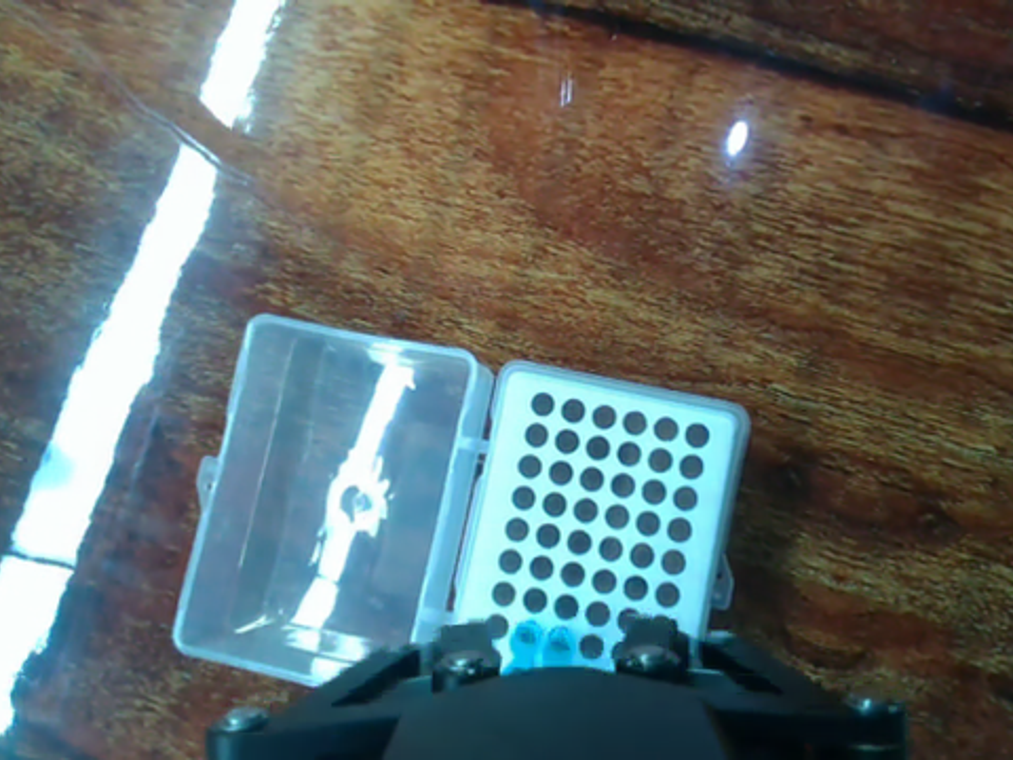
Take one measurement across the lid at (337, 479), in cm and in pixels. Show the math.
Physical span: about 13.3 cm
Endpoints: (297, 681), (366, 335)
Span in pixels = sqrt((366 - 297)^2 + (681 - 335)^2) = 353 px
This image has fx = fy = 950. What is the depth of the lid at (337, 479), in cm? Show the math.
Depth = focal length * physical span / span in pixels = 950 * 13.3 / 353 = 35.8 cm
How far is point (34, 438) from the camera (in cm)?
37.5
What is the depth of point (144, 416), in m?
0.375
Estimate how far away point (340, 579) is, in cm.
36.6
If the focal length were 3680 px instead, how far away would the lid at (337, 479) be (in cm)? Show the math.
Depth = focal length * physical span / span in pixels = 3680 * 13.3 / 353 = 138.7 cm
